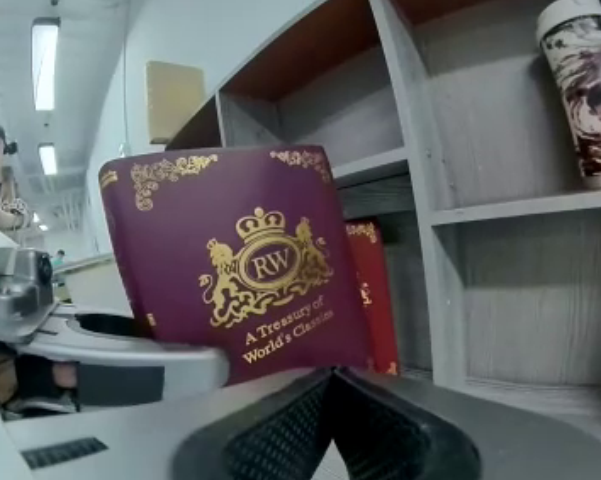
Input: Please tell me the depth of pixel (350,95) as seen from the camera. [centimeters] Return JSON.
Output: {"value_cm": 37.2}
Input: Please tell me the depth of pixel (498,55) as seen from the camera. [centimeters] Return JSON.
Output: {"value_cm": 21.7}
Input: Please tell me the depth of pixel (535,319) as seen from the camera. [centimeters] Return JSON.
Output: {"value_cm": 24.7}
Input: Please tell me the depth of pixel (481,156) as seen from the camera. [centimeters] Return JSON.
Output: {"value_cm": 26.4}
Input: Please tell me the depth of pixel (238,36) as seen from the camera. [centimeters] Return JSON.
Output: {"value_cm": 54.3}
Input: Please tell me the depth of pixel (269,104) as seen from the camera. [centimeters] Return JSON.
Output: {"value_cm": 47.0}
